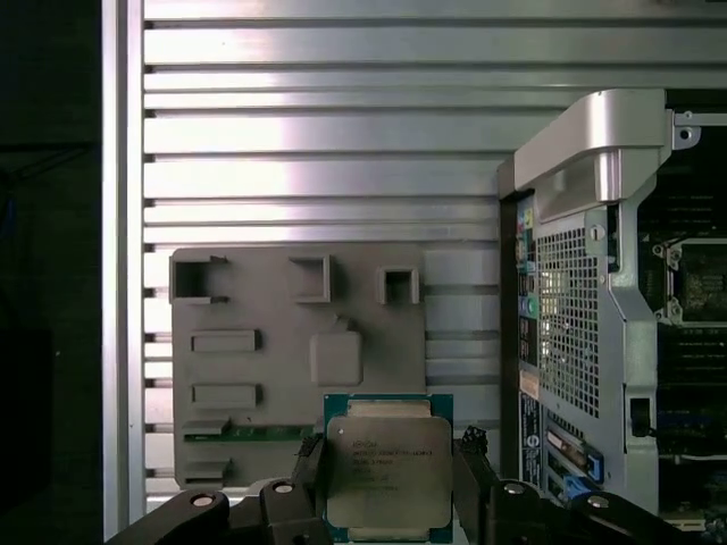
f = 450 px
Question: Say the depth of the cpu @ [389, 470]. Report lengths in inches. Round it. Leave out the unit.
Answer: 6

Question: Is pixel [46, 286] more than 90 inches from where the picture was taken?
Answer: no

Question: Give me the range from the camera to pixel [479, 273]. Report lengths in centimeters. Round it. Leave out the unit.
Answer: 40

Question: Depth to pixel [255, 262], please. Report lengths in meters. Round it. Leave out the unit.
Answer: 0.39

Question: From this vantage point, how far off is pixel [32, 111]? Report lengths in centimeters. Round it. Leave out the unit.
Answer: 124

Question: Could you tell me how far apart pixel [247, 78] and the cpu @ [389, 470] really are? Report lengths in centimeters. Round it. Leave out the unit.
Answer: 36

